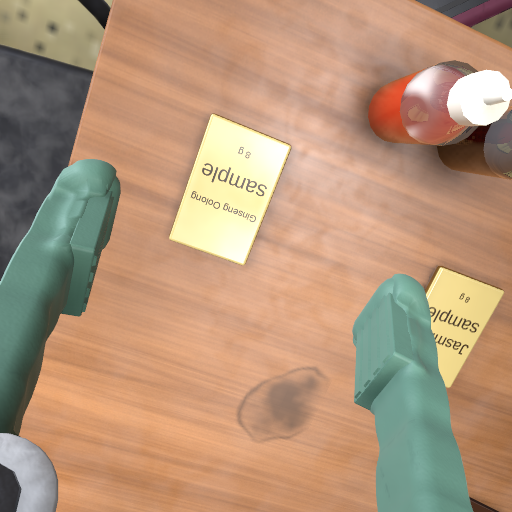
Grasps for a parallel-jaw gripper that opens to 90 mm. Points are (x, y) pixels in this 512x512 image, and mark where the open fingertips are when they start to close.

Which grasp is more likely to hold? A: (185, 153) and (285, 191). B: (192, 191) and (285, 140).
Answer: A

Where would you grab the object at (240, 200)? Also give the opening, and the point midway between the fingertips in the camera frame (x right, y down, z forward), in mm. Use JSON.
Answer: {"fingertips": [[177, 173], [278, 211]], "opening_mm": 90, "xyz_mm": [-22, -53, 346]}

